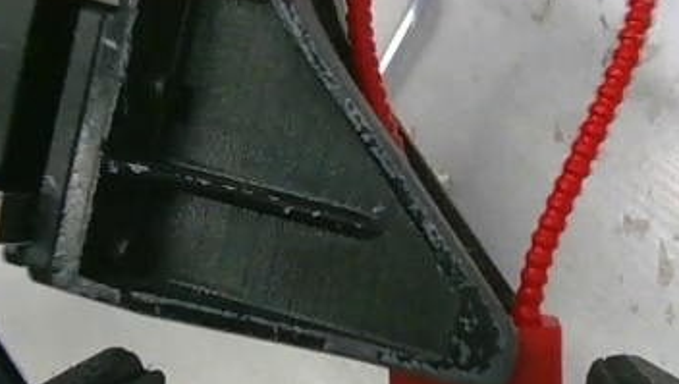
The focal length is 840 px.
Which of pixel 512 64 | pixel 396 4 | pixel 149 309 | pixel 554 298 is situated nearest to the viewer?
pixel 149 309

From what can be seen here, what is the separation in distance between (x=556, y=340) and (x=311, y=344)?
45 mm

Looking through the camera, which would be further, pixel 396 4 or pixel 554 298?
pixel 396 4

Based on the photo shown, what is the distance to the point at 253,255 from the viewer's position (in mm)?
155

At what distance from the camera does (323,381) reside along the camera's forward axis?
0.297 metres

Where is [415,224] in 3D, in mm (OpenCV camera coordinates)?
(14, 6, 148)

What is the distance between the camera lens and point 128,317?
0.351 m

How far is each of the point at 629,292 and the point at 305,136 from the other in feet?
0.469

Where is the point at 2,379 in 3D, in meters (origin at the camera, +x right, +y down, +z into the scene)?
(-0.151, 0.084, 0.378)

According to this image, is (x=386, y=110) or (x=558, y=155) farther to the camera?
(x=558, y=155)

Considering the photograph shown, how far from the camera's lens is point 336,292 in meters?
0.152

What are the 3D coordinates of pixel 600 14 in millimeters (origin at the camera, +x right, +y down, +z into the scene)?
(87, -59, 279)

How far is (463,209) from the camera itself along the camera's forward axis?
0.940ft

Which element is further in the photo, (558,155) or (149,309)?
(558,155)

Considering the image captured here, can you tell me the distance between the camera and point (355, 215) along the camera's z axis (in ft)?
0.495

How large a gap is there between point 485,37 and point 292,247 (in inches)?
6.67

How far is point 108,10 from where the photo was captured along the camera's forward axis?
148 millimetres

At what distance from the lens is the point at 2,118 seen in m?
0.144

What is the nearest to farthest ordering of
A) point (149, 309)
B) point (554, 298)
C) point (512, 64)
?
point (149, 309) → point (554, 298) → point (512, 64)

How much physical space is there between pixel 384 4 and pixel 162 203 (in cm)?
18.7

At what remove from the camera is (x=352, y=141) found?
0.152 m

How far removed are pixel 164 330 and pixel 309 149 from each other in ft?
0.681

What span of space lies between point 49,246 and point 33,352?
9.83 inches
